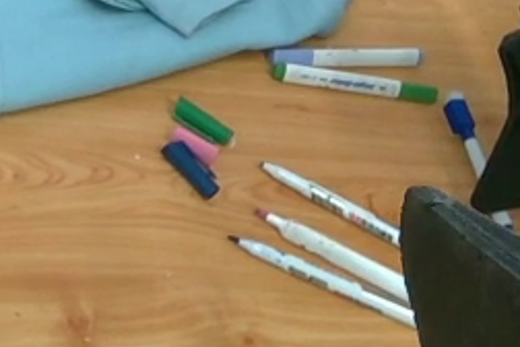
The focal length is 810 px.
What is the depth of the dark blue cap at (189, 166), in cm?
48.4
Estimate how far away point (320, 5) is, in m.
0.57
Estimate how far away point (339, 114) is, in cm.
55.2
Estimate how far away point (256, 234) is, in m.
0.48
